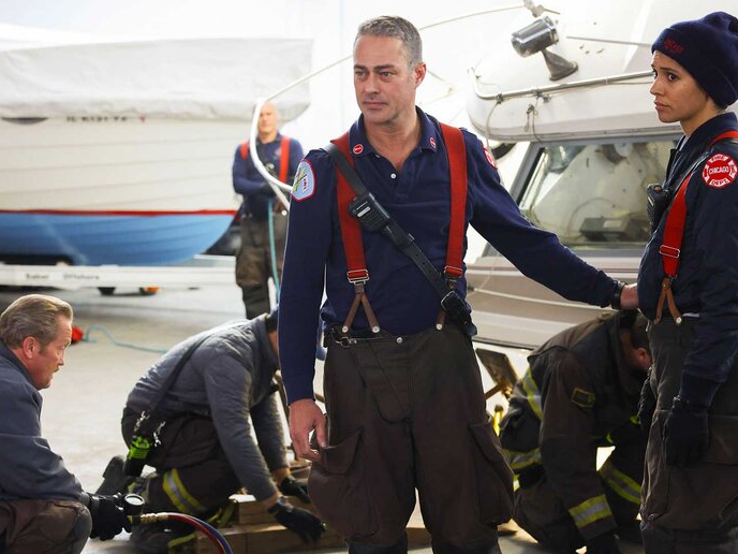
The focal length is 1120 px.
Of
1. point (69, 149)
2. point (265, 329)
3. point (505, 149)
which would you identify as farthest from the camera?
point (69, 149)

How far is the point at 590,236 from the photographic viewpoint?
15.6 feet

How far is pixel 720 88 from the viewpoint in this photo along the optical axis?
2810 mm

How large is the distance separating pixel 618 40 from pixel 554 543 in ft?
6.32

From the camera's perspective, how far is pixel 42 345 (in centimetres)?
329

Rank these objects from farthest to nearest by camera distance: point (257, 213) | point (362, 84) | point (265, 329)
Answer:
1. point (257, 213)
2. point (265, 329)
3. point (362, 84)

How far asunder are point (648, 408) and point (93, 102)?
23.4ft

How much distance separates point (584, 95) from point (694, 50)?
1.59m

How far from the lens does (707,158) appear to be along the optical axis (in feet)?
9.06

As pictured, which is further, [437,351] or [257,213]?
[257,213]

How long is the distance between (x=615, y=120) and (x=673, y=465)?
72.2 inches

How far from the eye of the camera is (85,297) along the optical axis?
11530mm

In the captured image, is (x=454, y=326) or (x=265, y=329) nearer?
(x=454, y=326)

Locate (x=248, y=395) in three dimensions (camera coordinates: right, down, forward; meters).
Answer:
(-0.45, 0.44, 4.16)

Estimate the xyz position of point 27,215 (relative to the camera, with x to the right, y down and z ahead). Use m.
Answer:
(-3.07, -0.55, 10.04)

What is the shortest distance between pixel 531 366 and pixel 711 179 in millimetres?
1607

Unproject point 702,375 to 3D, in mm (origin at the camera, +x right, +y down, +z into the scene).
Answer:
(789, 233, 2665)

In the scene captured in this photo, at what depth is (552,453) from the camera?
400 centimetres

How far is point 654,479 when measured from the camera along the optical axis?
286cm

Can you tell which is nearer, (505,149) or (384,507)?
(384,507)

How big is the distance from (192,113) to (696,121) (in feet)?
22.7

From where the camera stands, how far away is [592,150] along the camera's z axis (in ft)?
15.8

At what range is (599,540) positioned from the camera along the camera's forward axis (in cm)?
393
